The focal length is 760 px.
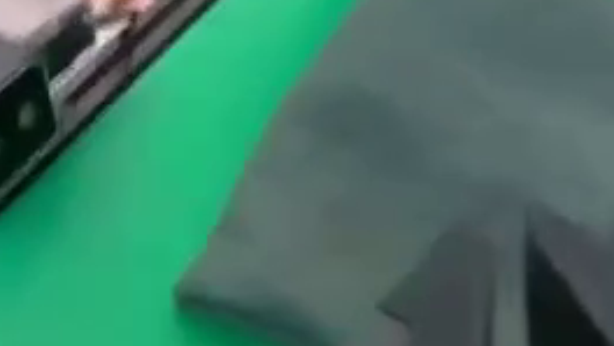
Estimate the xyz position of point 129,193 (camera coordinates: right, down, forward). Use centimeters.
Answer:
(-6.7, 0.7, 30.8)

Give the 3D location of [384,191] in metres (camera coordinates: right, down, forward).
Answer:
(0.033, 0.007, 0.309)

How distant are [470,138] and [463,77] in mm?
29

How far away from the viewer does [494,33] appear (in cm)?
33.2

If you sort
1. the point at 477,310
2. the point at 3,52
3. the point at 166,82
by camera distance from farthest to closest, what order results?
the point at 166,82, the point at 3,52, the point at 477,310

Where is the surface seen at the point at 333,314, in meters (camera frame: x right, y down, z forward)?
(0.011, 0.050, 0.275)

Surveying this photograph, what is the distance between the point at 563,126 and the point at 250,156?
5.40 inches

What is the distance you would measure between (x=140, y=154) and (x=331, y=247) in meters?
0.088

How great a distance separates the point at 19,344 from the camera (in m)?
0.267

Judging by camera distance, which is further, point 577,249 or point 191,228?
point 191,228

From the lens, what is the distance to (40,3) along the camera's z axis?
1.519 metres

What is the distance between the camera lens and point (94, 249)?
0.291 meters

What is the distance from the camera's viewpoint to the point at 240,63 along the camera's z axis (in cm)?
35.8

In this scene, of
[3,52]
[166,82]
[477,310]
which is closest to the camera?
[477,310]

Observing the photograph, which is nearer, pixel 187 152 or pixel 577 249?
pixel 577 249

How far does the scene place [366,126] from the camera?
31.8 cm

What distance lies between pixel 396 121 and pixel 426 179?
0.028m

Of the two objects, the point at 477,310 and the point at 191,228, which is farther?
the point at 191,228

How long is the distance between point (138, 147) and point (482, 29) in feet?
0.513

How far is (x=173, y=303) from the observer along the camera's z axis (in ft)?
0.924

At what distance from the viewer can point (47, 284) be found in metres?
0.281

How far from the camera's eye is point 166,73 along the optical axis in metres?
0.349
